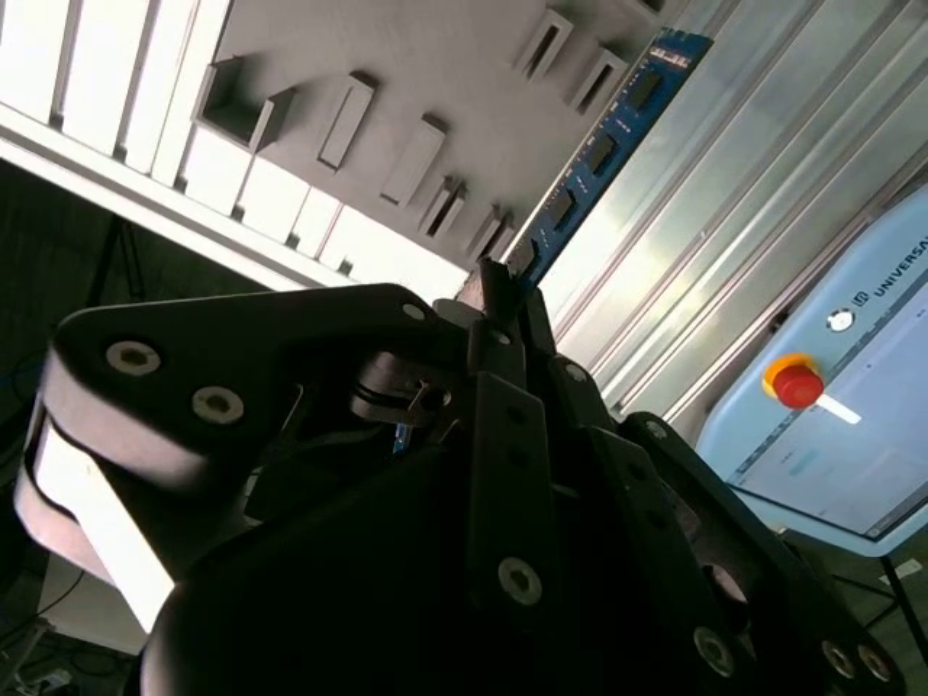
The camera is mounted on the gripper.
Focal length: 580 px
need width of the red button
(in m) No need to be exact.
Roughly 0.03 meters.

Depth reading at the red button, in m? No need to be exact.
Roughly 0.37 meters.

